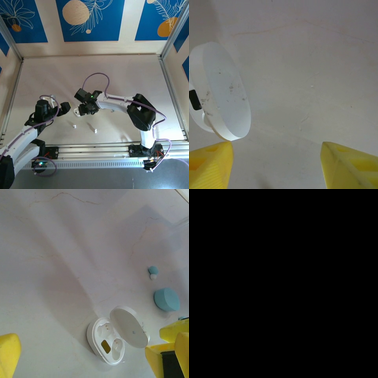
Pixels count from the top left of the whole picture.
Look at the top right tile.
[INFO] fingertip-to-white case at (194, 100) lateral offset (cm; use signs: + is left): 6.2
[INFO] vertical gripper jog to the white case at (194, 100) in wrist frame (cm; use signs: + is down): -1.6
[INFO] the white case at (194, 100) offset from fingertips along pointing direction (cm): 3.2
